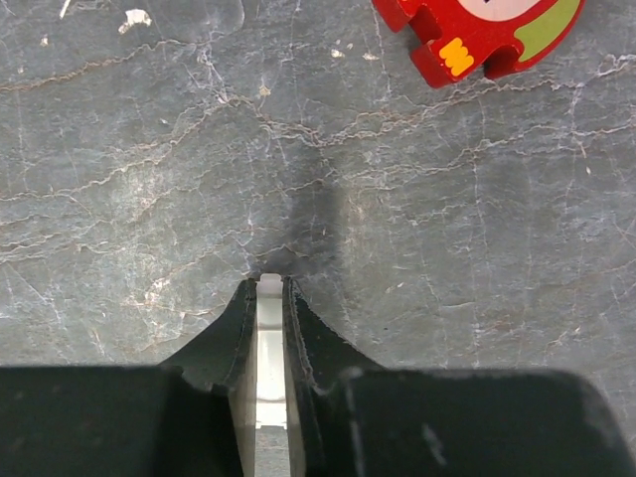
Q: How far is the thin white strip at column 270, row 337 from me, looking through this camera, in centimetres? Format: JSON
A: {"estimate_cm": 15.5}
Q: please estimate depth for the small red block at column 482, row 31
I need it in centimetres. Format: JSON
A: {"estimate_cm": 12.2}
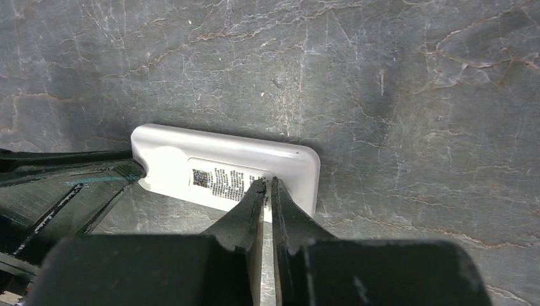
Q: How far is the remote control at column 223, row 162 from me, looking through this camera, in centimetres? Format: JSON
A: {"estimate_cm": 16.2}
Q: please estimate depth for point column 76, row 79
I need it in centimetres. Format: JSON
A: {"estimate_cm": 21.0}
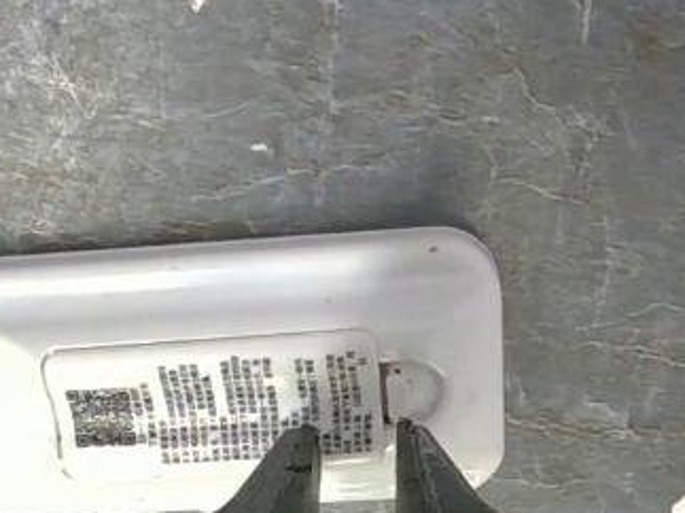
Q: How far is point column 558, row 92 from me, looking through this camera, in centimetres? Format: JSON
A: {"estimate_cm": 16.2}
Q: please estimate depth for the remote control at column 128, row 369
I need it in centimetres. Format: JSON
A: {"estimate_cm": 16.1}
